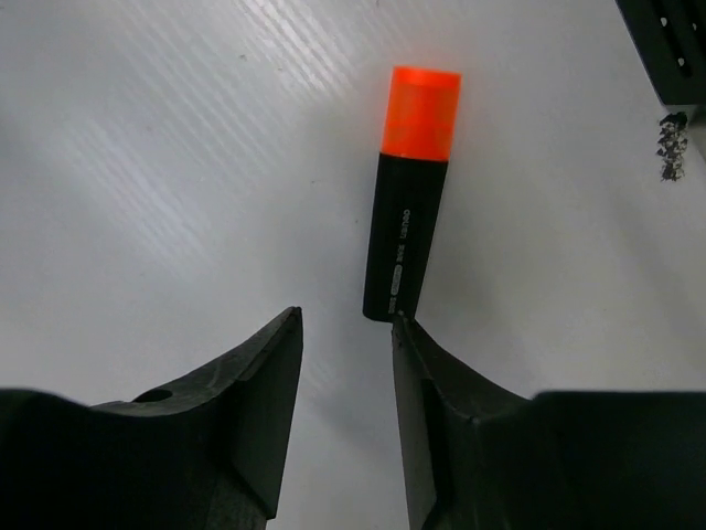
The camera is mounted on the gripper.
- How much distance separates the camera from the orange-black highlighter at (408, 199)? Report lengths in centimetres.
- 17.0 centimetres
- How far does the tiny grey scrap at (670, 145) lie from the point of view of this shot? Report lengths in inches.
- 7.1 inches
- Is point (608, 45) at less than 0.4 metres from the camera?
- Yes
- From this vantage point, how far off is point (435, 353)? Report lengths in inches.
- 4.0 inches
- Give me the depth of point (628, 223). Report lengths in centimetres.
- 19.1 centimetres
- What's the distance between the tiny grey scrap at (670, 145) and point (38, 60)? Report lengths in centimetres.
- 25.7 centimetres
